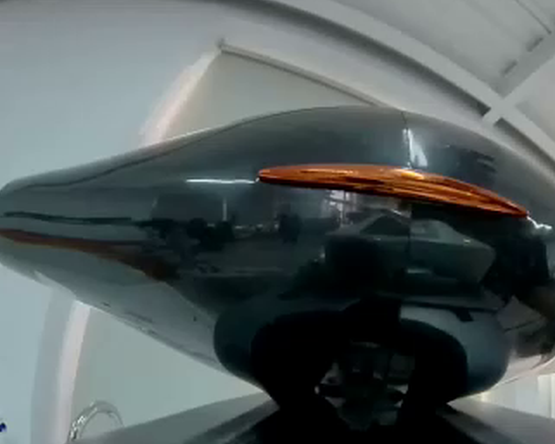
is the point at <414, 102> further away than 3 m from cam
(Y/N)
N

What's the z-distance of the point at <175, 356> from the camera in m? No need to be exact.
0.7 m from the camera.

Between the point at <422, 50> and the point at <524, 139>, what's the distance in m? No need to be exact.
Approximately 1.2 m.

